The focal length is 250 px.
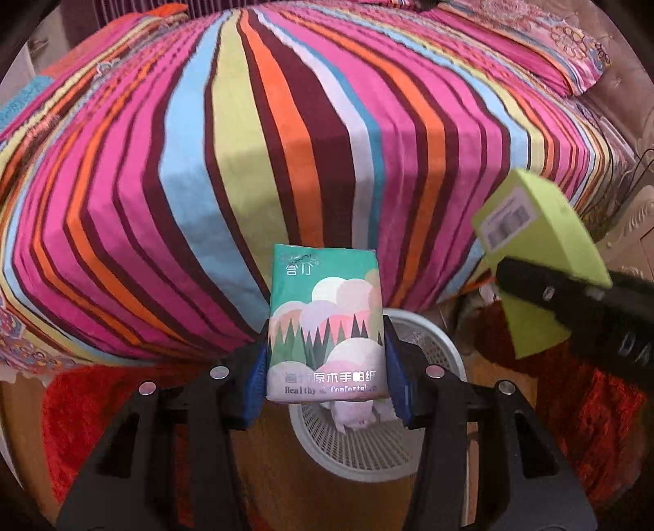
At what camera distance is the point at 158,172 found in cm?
11.9

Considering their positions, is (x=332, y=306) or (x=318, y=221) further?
(x=318, y=221)

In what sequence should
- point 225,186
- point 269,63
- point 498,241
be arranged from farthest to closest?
point 269,63 → point 225,186 → point 498,241

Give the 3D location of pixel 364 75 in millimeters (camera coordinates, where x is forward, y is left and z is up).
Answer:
(152, -29, 146)

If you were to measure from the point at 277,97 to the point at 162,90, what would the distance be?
0.443ft

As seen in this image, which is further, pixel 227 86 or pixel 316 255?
pixel 227 86

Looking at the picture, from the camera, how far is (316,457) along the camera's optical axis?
0.819ft

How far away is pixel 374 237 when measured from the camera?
0.20 meters

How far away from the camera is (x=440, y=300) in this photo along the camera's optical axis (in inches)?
15.64

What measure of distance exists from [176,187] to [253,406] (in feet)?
0.41

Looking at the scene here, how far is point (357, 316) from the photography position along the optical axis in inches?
3.71

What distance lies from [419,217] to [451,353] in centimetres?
22.5

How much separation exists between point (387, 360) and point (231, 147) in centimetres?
13.4

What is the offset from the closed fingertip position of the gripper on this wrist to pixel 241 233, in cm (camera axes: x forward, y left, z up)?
(2.6, 5.5, 5.6)

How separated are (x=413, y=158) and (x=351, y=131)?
4.5 centimetres

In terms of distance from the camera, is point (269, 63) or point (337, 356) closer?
point (337, 356)

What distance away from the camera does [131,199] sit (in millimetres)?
117

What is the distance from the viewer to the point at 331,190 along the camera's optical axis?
0.493 feet

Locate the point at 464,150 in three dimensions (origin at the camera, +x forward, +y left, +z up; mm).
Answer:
(150, -101, 85)

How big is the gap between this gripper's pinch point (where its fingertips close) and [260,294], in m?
0.10

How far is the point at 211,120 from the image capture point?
131mm

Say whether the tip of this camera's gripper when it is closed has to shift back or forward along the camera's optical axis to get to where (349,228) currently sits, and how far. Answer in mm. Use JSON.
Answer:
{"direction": "forward", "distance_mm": 51}

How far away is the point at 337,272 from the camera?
0.10 m

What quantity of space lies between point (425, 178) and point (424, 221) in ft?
0.15

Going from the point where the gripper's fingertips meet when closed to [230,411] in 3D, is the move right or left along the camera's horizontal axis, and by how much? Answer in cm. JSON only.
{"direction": "left", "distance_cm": 2.8}

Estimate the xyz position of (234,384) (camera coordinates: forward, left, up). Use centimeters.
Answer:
(7.0, 3.0, -3.8)

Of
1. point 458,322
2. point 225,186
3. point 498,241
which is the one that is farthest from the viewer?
point 458,322
